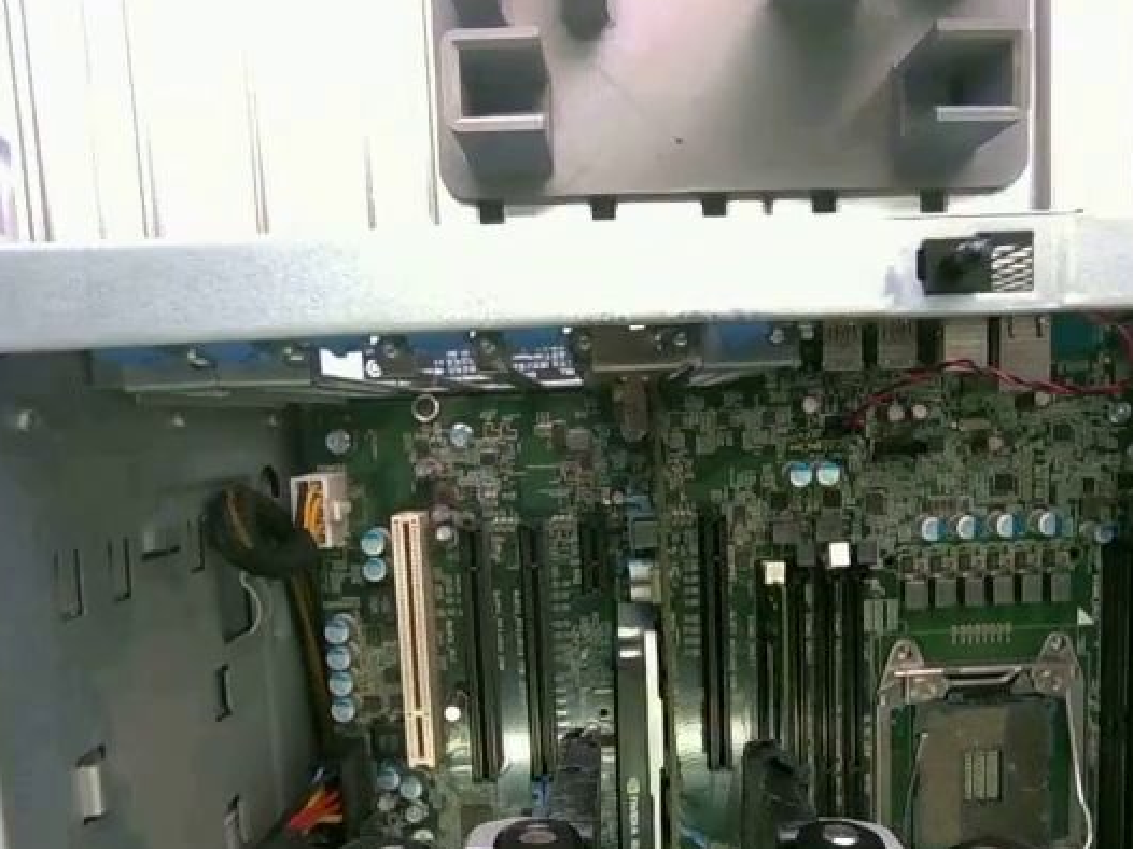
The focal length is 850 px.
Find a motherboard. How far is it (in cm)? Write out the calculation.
Location: (599, 585)
Edge pixels: (331, 691), (1108, 638)
Size in the image = sqrt((1108 - 331)**2 + (691 - 638)**2) = 779 px
True size ~ 27.5 cm
Distance from the camera = focal length * true size / size in the image = 850 * 27.5 / 779 = 30.0 cm
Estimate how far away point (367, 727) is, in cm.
29.7
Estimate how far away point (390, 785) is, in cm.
29.3
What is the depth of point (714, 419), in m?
0.291
